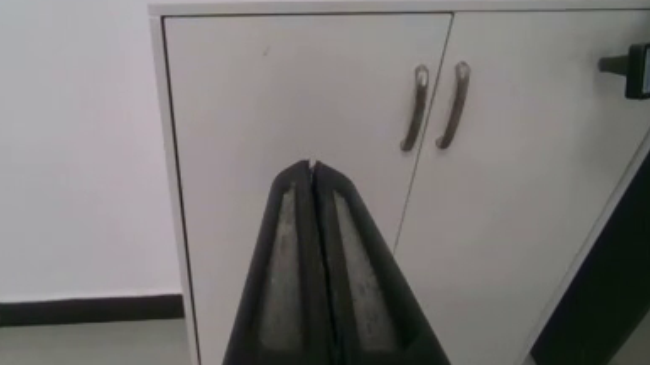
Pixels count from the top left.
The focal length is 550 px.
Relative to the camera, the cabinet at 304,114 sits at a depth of 46.6 cm.
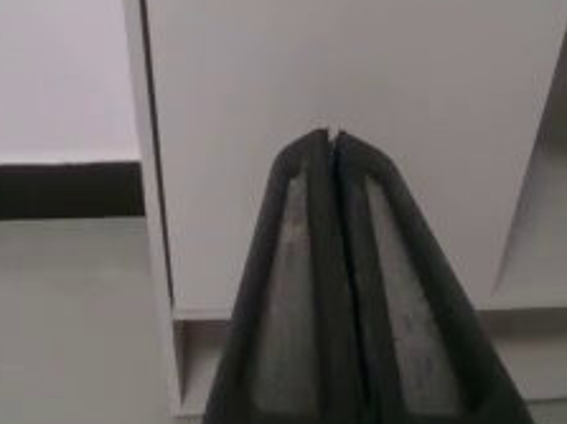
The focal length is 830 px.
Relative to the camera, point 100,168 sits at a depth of 77.5 cm.
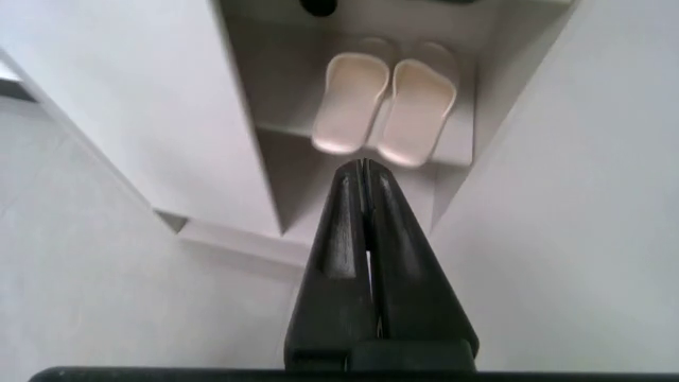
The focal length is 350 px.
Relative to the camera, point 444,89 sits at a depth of 47.3 cm.
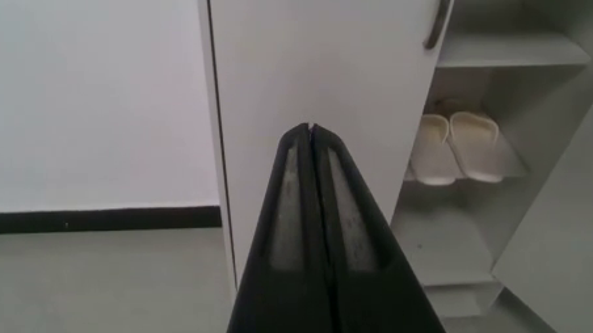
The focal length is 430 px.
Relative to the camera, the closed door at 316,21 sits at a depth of 38.3 cm.
